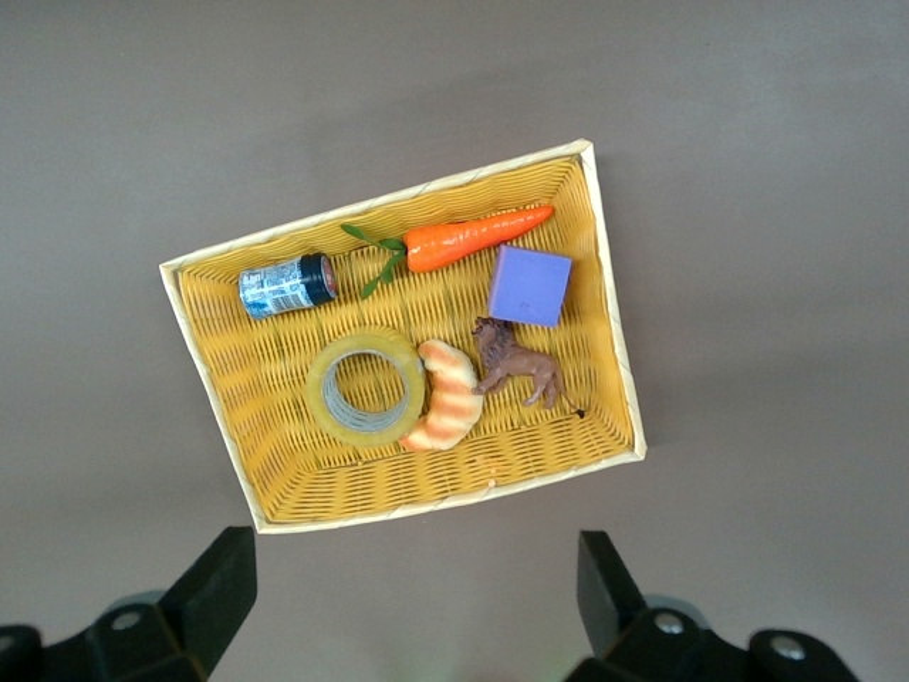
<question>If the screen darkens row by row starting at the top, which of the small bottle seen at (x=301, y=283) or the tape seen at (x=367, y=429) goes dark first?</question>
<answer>The small bottle</answer>
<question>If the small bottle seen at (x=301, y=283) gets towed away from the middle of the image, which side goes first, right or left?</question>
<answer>Left</answer>
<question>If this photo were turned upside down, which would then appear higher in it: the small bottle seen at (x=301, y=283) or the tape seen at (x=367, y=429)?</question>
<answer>The tape</answer>
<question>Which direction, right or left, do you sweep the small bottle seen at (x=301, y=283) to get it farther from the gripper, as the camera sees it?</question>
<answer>Left</answer>
